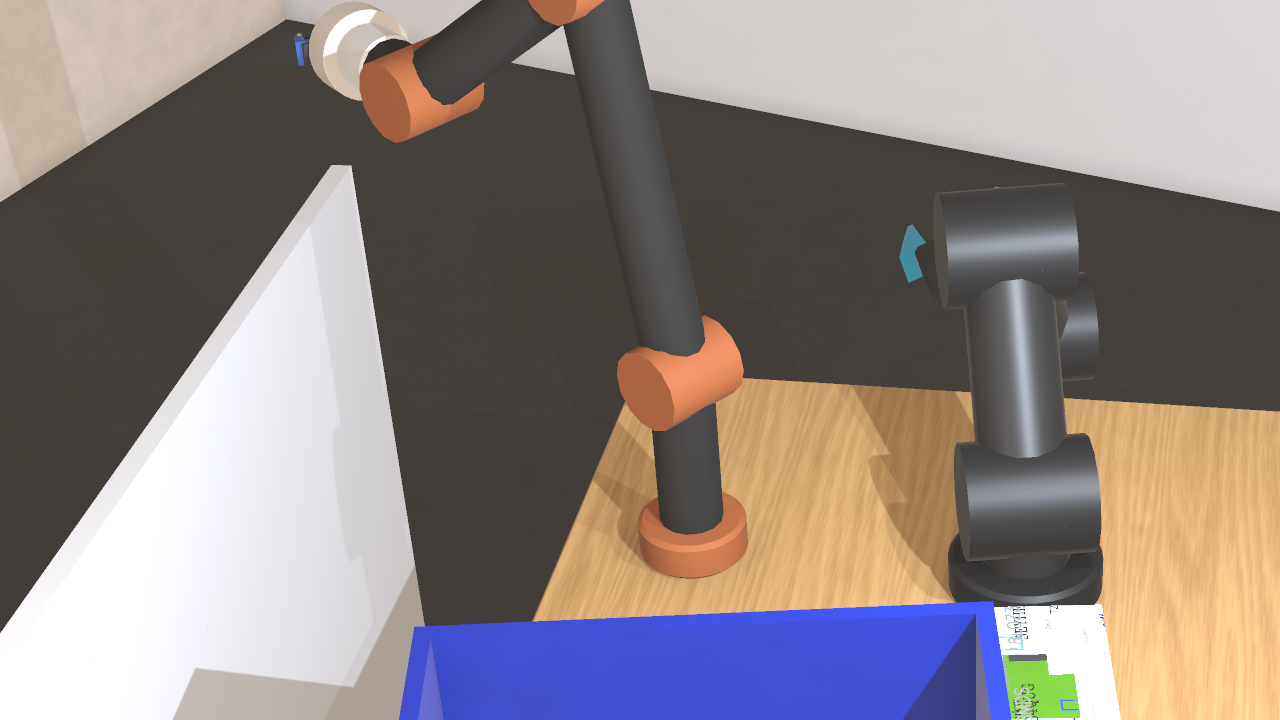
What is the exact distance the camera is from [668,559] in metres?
2.030

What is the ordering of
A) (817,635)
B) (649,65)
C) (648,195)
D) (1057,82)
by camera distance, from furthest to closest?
(649,65) → (1057,82) → (648,195) → (817,635)

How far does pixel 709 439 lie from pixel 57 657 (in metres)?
0.563

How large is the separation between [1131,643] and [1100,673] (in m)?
0.123

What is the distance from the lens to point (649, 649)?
1.648m

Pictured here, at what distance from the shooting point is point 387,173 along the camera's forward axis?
4.407 metres

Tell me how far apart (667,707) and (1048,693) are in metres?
0.312

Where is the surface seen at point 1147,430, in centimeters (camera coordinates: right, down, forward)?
(46.2, 6.4, 217.2)

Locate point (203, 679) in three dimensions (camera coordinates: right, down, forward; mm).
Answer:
(-369, 270, 2015)

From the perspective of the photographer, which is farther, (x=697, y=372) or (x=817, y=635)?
(x=697, y=372)

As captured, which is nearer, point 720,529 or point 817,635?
point 817,635

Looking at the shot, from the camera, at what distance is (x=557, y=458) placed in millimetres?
3583

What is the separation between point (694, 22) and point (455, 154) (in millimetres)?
513

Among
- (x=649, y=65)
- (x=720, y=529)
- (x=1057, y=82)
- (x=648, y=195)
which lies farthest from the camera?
(x=649, y=65)

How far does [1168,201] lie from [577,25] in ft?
8.044

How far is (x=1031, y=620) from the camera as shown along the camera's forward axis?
1.869m

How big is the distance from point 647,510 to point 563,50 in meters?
2.723

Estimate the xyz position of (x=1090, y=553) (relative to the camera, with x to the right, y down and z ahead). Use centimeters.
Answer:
(37.2, 16.0, 196.9)

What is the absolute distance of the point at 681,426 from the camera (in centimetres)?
197.4

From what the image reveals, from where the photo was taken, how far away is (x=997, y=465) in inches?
75.23

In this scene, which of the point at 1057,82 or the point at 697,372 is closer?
the point at 697,372

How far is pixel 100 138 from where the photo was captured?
462.4cm

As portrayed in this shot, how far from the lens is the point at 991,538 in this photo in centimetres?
191.0
